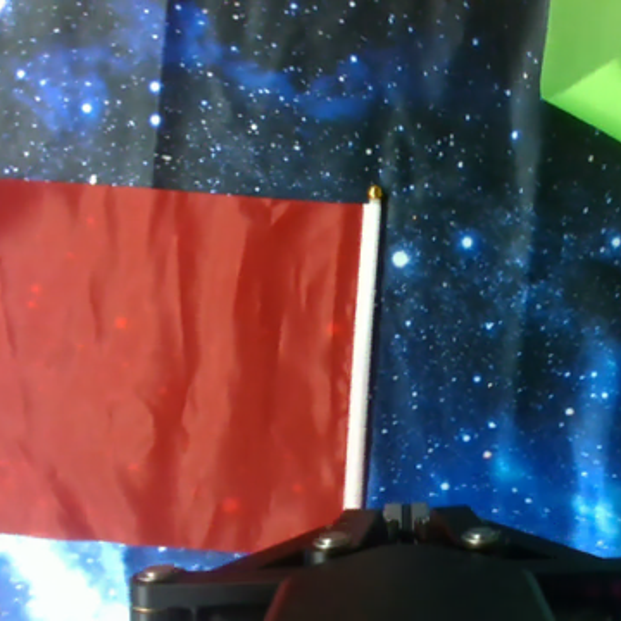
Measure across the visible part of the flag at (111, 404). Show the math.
Real size ≈ 19.6 cm
Edge pixels: (103, 538), (124, 188)
Size in the image = √((124 − 103)² + (538 − 188)²) = 351 px
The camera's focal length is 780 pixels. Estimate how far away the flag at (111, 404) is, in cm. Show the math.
Depth = focal length × real size ÷ size in the image = 780 × 19.6 ÷ 351 = 43.6 cm
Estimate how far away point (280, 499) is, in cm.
43.7
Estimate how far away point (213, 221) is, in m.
0.434
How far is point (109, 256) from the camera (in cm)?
43.5
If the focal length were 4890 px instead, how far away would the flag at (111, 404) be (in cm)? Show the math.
Depth = focal length × real size ÷ size in the image = 4890 × 19.6 ÷ 351 = 273.1 cm
